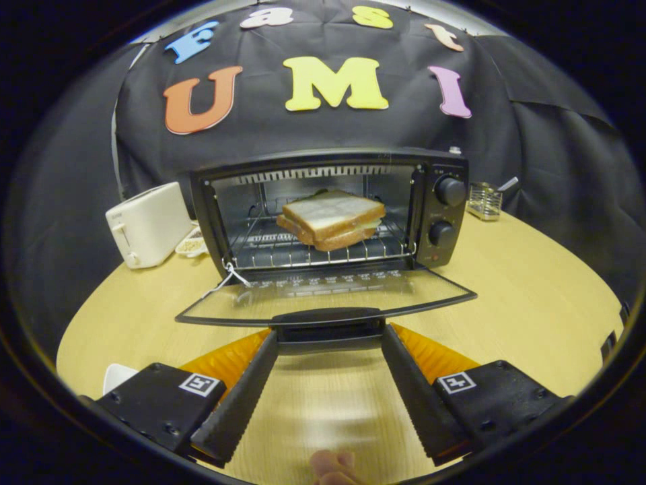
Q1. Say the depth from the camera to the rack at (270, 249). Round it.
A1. 13 in.

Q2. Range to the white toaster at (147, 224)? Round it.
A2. 14 in.

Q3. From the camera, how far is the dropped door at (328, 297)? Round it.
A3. 12 in.

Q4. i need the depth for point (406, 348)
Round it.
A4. 4 in.

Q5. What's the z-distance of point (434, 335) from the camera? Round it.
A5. 8 in.

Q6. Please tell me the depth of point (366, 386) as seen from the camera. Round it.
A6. 6 in.

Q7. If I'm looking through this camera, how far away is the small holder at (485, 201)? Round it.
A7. 18 in.

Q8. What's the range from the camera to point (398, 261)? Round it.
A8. 12 in.

